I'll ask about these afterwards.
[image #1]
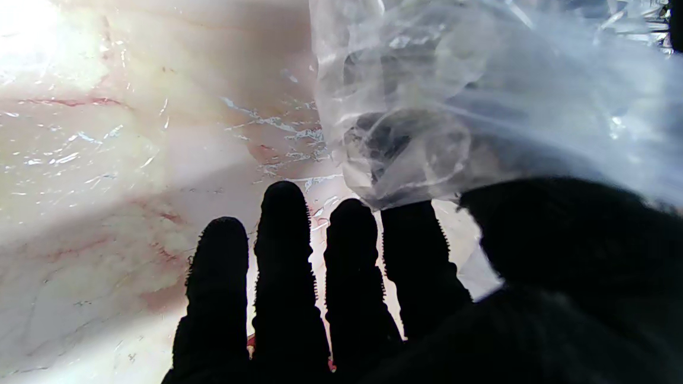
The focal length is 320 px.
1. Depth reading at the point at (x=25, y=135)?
It's about 137 mm away.
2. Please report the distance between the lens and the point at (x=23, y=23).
The camera is 130 mm from the point at (x=23, y=23).
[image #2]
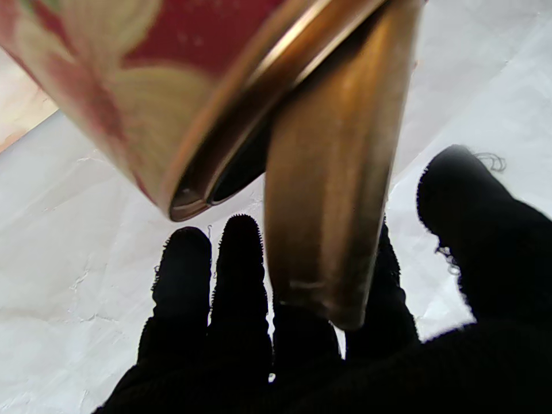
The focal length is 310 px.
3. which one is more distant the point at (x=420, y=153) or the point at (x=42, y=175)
The point at (x=420, y=153) is more distant.
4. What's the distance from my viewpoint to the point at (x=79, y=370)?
Somewhere near 246 mm.
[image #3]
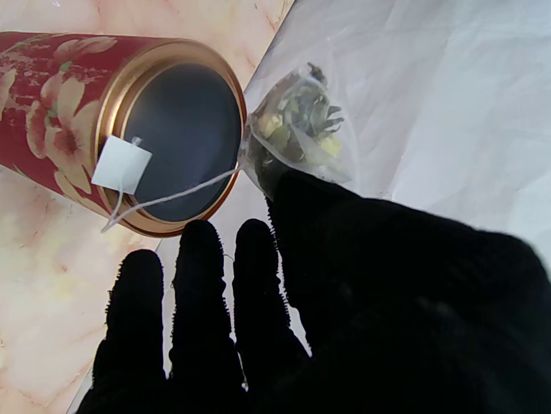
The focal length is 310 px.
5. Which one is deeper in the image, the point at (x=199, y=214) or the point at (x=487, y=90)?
It's the point at (x=487, y=90).
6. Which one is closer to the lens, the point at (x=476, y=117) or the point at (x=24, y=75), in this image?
That would be the point at (x=24, y=75).
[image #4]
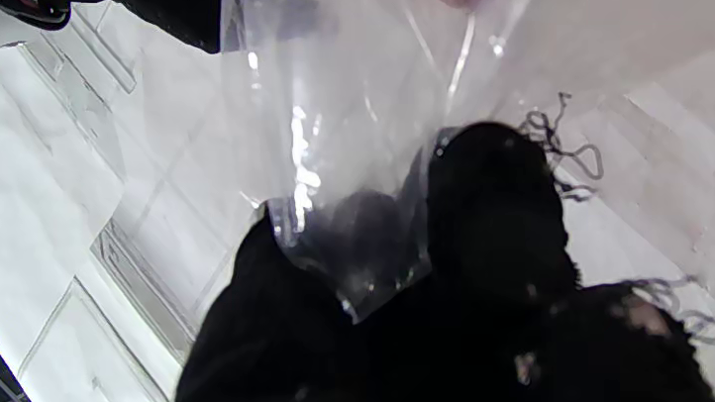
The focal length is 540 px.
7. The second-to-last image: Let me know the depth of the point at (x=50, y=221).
That's 277 mm.
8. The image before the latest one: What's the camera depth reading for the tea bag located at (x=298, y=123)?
The tea bag located at (x=298, y=123) sits about 123 mm away.
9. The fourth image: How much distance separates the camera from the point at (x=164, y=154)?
Estimated at 634 mm.
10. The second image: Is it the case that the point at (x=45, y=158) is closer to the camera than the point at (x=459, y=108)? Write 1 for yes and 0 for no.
1
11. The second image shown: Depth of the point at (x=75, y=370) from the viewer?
Maybe 246 mm.
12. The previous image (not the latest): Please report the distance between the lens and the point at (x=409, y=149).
It's 332 mm away.
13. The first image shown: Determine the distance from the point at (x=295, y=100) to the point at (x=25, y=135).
About 155 mm.
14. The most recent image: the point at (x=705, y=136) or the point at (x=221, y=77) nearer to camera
The point at (x=705, y=136) is nearer the lens.
